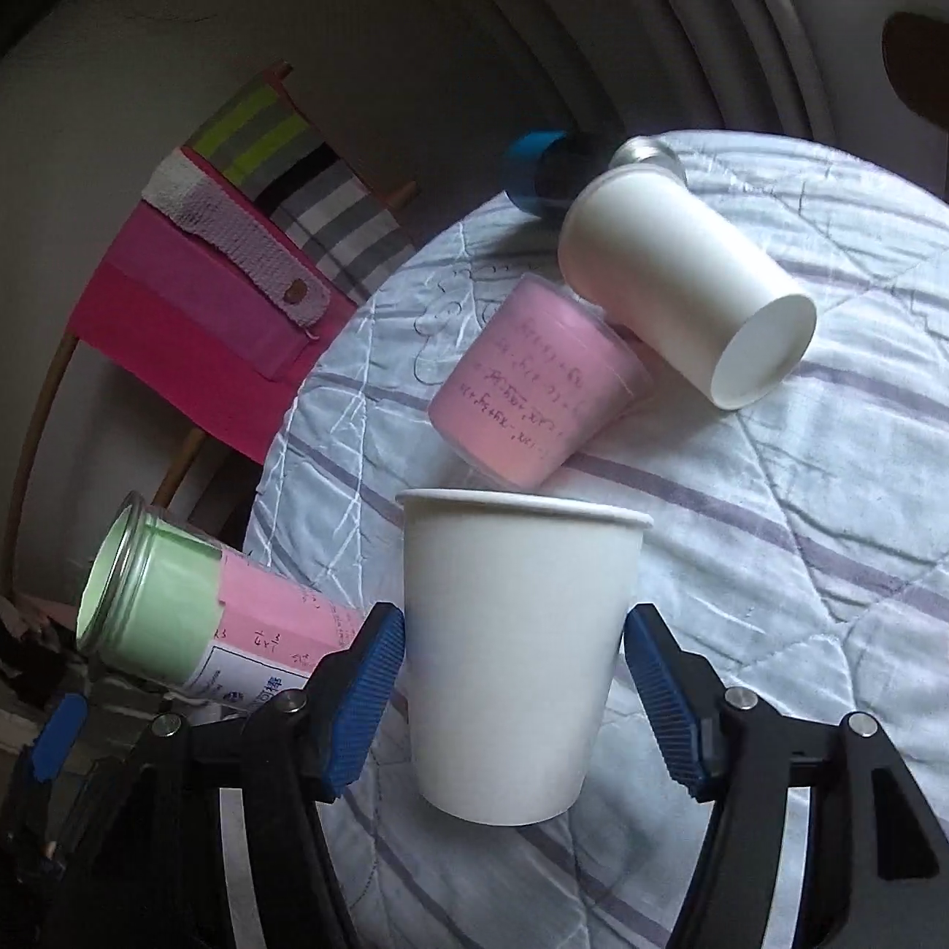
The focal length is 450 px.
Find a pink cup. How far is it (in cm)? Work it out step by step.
Location: (547, 374)
Opposite edges: (481, 469), (595, 318)
Size in the image = √((595 − 481)² + (469 − 318)²) = 189 px
Physical size ≈ 6.2 cm
Depth = focal length × physical size ÷ size in the image = 450 × 6.2 ÷ 189 = 14.8 cm
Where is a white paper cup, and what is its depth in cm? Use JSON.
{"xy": [518, 588], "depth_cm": 8.5}
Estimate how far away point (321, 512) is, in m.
0.26
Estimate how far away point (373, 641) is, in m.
0.10
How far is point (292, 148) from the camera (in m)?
0.63
